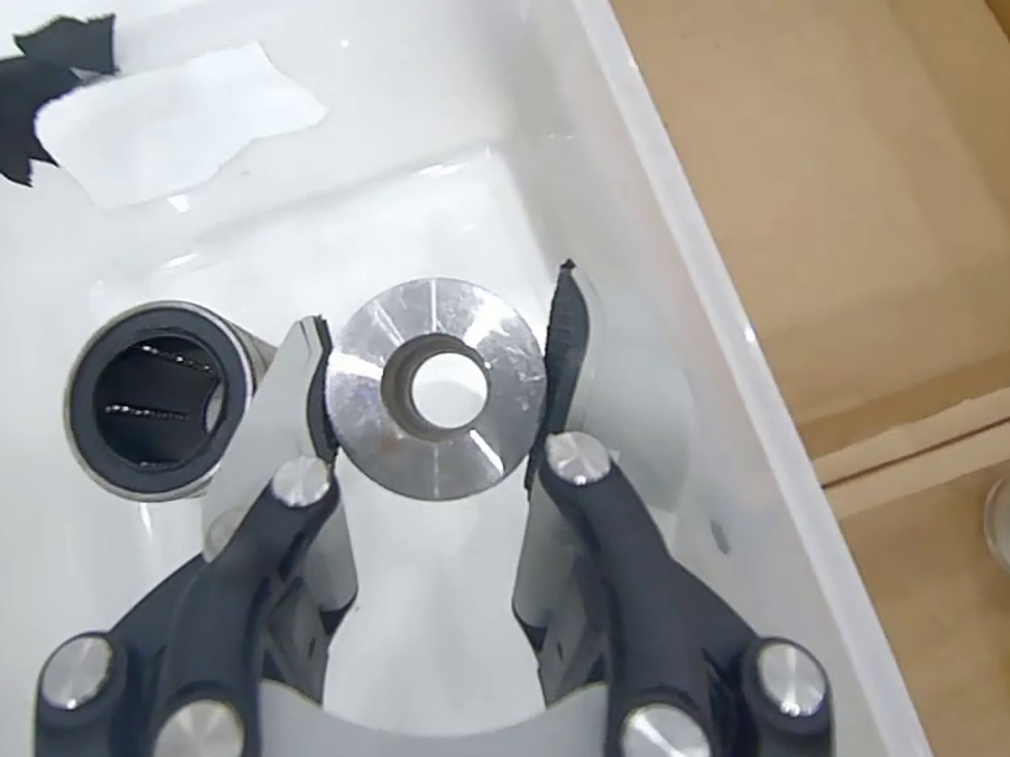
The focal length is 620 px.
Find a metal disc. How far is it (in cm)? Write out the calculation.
Position in the image: (437, 471)
Edges: (435, 279), (435, 502)
Size in pixels = 502 - 279 = 223 px
Real size: about 3.9 cm
Depth = focal length * real size / size in pixels = 620 * 3.9 / 223 = 10.8 cm
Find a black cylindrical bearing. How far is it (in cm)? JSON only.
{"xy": [150, 401], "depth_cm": 18.2}
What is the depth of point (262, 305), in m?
0.231
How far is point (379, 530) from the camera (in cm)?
21.2
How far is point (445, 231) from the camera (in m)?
0.234
